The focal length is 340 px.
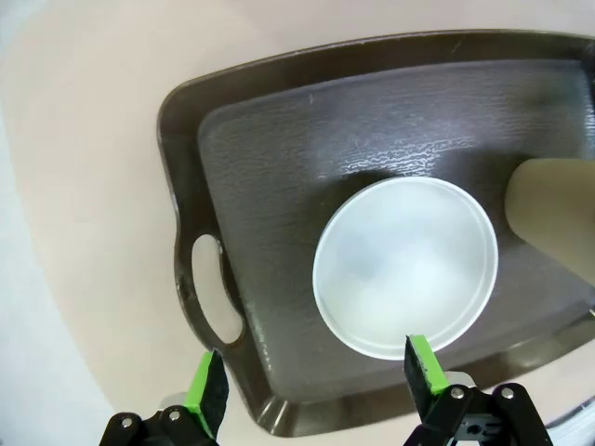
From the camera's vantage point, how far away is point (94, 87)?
0.195 metres

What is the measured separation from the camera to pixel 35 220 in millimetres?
213

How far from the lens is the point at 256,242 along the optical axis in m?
0.231

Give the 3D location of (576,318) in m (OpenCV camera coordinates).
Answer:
(0.306, 0.095, 0.261)

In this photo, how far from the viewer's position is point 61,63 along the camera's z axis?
0.188m

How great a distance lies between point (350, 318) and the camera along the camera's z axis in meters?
0.223

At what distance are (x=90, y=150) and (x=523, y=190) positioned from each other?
30.7cm

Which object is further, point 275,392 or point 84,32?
point 275,392

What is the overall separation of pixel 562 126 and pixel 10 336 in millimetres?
546

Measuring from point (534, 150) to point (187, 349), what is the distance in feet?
1.050

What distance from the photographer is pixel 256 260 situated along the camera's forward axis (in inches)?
9.21

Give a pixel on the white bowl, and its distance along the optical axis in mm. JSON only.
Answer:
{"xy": [404, 265], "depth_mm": 221}

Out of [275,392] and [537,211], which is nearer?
[537,211]

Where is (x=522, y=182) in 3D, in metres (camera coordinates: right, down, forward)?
(0.164, -0.034, 0.201)

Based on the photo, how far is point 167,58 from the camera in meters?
0.195

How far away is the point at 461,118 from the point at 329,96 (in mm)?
95

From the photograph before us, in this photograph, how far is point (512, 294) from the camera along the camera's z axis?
9.88 inches
